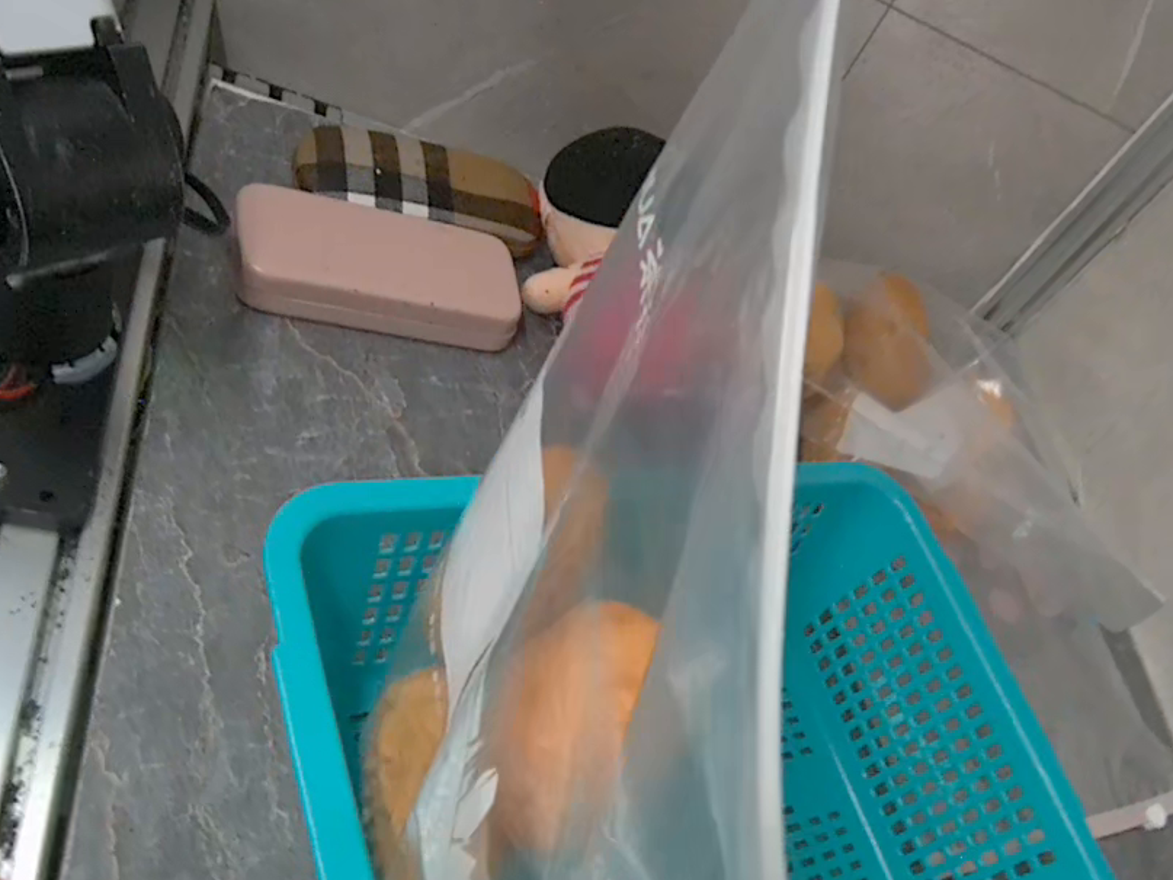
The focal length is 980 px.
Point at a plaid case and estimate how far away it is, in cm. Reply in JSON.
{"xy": [414, 170], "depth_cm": 60.4}
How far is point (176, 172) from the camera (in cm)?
39.1
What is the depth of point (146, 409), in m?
0.490
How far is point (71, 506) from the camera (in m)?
0.431
